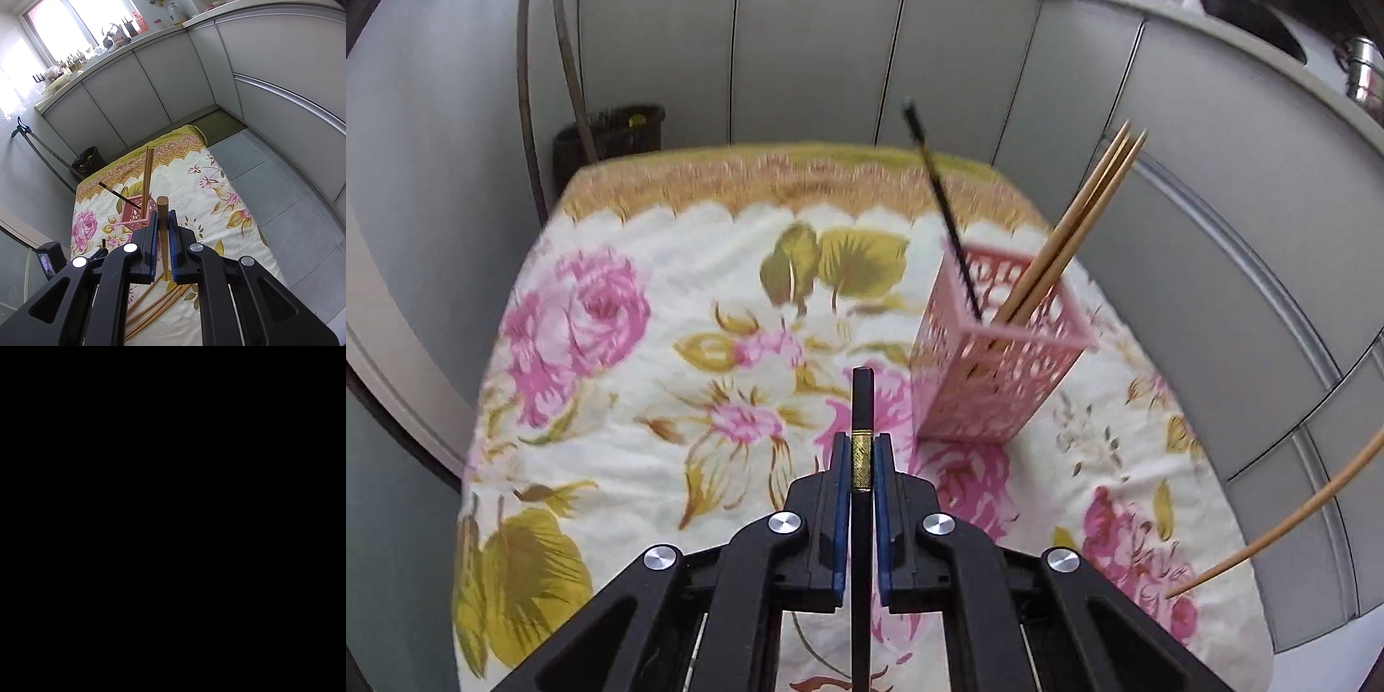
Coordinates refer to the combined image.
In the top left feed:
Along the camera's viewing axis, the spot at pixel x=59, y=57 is 106.0 cm out.
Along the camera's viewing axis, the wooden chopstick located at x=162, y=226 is 11.3 cm out.
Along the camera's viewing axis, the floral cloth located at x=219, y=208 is 38.9 cm out.
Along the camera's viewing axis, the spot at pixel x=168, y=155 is 60.4 cm out.
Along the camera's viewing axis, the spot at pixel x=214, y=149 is 100.3 cm out.
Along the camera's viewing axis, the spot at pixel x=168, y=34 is 80.1 cm out.
